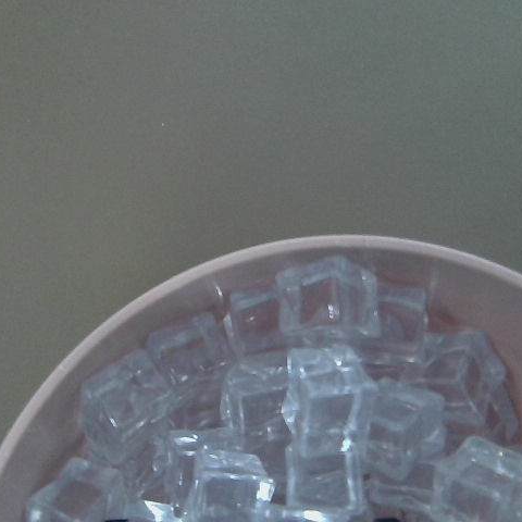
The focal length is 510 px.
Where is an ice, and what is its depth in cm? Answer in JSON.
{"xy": [87, 494], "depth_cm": 15.2}
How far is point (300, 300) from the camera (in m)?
0.15
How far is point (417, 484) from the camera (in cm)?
15.2
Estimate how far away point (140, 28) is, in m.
0.25
